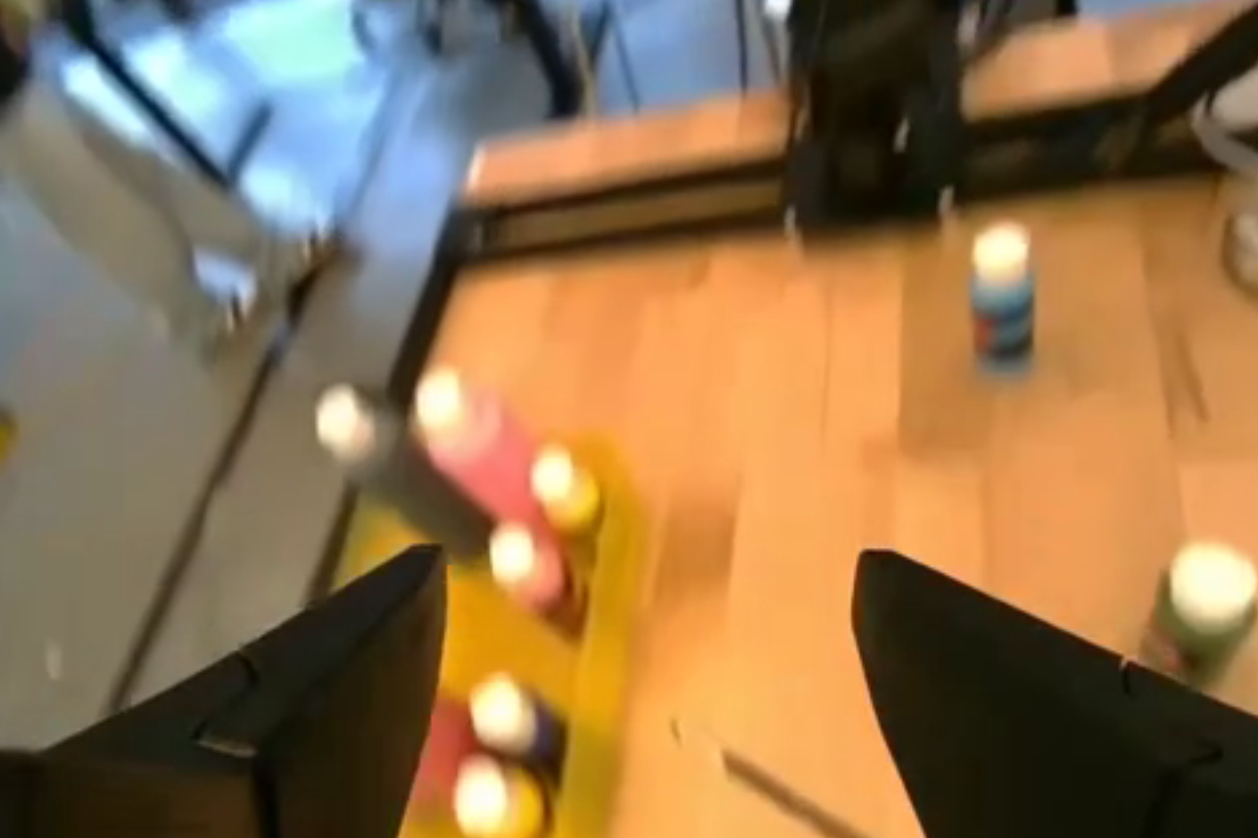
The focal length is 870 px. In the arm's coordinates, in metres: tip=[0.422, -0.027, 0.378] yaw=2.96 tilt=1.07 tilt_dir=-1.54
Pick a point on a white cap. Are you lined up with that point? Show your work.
White cap: at (1211, 574)
Where the gripper would land if it went straight down: below the image
Error right in the image ~ 0.151 m
Error up in the image ~ 0.116 m
Image right, in the arm's axes = (cos(yaw), sin(yaw)) = (cos(2.96), sin(2.96)) = (-0.984, 0.181)
Image up, in the arm's axes = (-sin(yaw), cos(yaw)) = (-0.181, -0.984)
Move = error right * image right + error up * image up = 0.151 * (-0.984, 0.181) + 0.116 * (-0.181, -0.984) = (-0.170, -0.087) m
Goal = tip + move = (0.422, -0.027) + (-0.170, -0.087) = (0.252, -0.114) m
Distance to move = sqrt((-0.170)**2 + (-0.087)**2) = 0.191 m
Lined up (within 0.02 m)? 0.191 >= 0.02, so no
